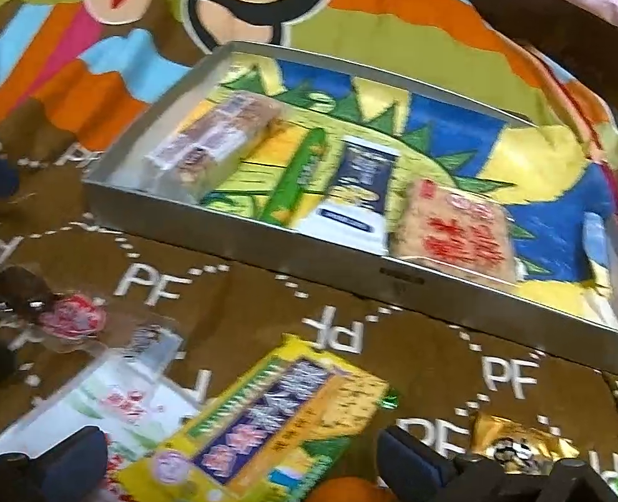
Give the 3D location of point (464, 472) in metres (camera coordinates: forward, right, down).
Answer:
(0.082, 0.033, 0.043)

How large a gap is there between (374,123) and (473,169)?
0.306 feet

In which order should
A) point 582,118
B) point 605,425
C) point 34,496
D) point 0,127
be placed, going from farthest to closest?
point 582,118 > point 0,127 > point 605,425 > point 34,496

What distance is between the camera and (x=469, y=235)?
266 millimetres

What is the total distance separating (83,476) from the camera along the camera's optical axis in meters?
0.099

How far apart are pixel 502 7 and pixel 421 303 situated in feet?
1.900

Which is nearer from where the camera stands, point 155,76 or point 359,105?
point 155,76

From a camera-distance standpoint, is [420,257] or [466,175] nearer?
[420,257]

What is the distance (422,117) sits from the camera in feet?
1.354

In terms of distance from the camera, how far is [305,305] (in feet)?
0.756

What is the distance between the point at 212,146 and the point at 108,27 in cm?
22.5

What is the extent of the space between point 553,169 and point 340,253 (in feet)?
0.882

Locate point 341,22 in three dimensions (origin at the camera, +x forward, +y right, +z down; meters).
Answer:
(0.449, 0.040, -0.240)

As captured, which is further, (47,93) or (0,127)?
(47,93)

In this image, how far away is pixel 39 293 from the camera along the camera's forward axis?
0.188m

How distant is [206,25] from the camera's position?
0.420 meters

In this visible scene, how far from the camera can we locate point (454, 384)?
205mm

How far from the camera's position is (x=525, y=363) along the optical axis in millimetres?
225

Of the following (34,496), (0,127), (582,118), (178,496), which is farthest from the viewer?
(582,118)

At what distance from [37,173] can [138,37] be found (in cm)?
17.0

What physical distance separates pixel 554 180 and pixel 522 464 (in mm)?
289

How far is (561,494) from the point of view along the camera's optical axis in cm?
6.9

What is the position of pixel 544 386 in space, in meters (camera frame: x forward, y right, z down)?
(0.216, 0.126, 0.065)
